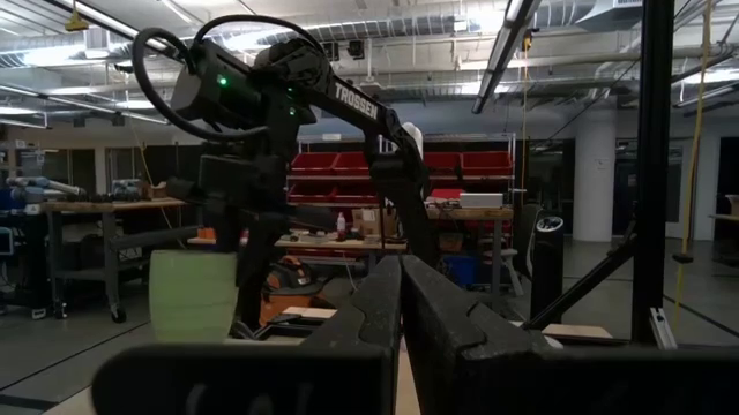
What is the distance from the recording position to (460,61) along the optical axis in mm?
4124

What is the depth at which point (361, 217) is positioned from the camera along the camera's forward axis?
121.82 inches

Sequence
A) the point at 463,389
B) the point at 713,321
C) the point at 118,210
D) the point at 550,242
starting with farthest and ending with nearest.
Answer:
the point at 118,210 > the point at 713,321 > the point at 550,242 > the point at 463,389

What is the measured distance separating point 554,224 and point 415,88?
324.4 cm

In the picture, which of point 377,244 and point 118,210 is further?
point 118,210

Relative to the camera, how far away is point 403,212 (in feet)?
2.118

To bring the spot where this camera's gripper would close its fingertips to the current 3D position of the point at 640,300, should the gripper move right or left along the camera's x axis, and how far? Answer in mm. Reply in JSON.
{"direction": "right", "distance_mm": 457}

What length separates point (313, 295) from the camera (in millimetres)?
2844

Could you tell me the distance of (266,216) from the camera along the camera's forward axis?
392 millimetres

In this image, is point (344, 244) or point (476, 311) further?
point (344, 244)

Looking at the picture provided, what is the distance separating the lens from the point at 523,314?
2.485 m

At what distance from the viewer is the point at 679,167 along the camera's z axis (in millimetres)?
4308

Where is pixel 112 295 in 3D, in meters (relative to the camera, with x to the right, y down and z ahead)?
(-2.134, 0.699, 3.044)

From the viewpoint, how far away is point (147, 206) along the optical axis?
11.919 feet

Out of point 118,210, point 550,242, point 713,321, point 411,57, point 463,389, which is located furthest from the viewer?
point 411,57

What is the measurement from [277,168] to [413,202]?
0.296 metres

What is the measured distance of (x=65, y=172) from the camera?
4.716 m

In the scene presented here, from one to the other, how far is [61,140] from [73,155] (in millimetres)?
330

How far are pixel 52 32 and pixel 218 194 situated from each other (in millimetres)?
4989

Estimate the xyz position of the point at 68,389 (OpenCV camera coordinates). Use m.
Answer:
(-1.683, 0.991, 2.053)

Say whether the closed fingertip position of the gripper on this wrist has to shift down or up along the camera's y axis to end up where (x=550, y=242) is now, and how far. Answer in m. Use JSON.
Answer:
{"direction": "down", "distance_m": 0.127}

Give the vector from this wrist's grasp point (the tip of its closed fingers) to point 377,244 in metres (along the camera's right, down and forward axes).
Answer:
(0.027, 0.241, 2.747)

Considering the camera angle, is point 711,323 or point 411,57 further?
point 411,57

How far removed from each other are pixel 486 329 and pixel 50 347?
3.444 m

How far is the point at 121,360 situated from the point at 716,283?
16.431 feet

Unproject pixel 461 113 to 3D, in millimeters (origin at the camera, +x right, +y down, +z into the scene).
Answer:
(1182, -1292, 4952)

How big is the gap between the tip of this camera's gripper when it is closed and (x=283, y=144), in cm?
32.0
